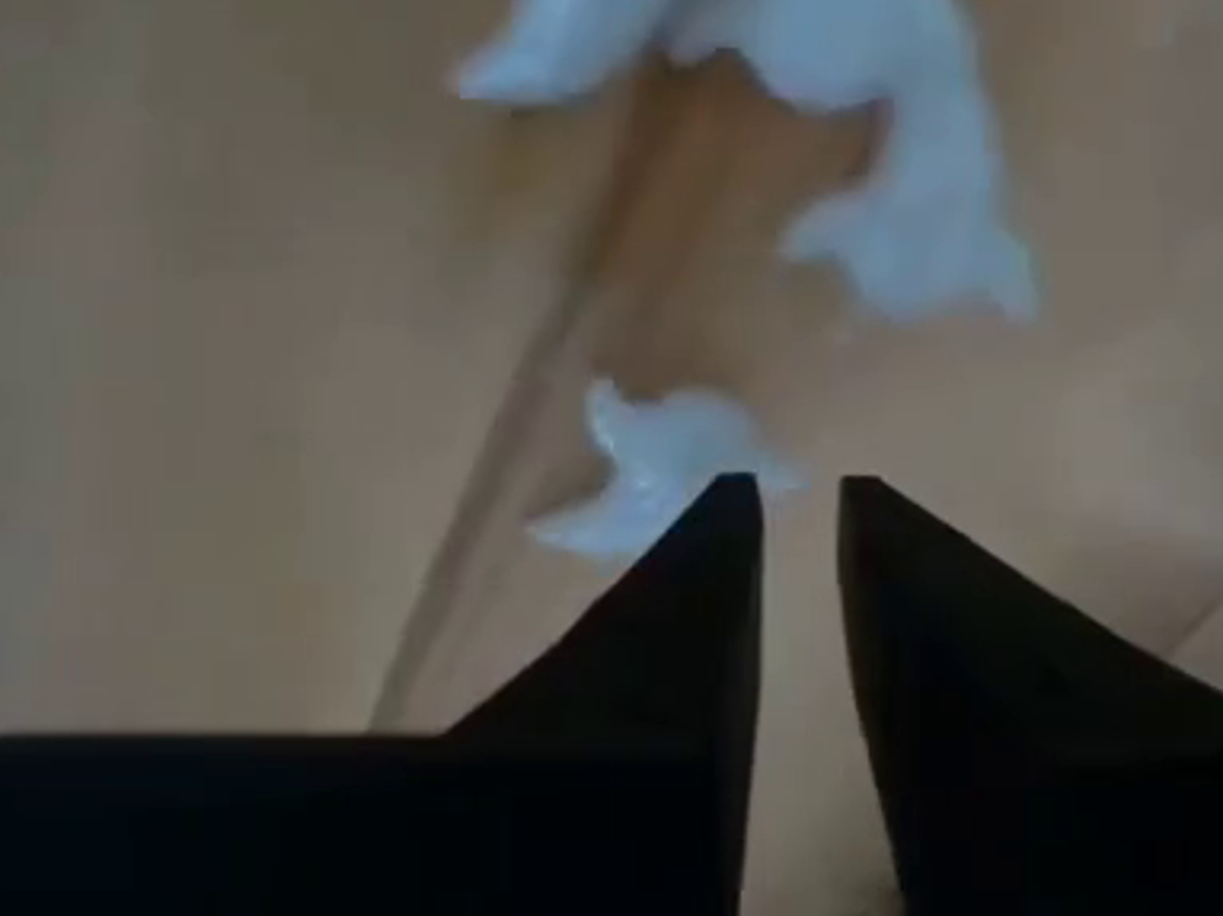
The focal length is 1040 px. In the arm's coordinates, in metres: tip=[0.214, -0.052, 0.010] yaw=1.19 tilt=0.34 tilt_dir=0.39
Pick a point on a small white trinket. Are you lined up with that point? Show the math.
Small white trinket: at (649, 458)
Where the gripper would land: (761, 406)
Error right in the image: about -0.014 m
Error up in the image: about -0.002 m
Image right, in the arm's axes = (cos(yaw), sin(yaw)) = (cos(1.19), sin(1.19)) = (0.372, 0.928)
Image up, in the arm's axes = (-sin(yaw), cos(yaw)) = (-0.928, 0.372)
Move = error right * image right + error up * image up = -0.014 * (0.372, 0.928) + (-0.002) * (-0.928, 0.372) = (-0.003, -0.014) m
Target = tip + move = (0.214, -0.052) + (-0.003, -0.014) = (0.211, -0.066) m
Distance to move = sqrt((-0.003)^2 + (-0.014)^2) = 0.014 m
Lined up (within 0.02 m)? 0.014 < 0.02, so yes
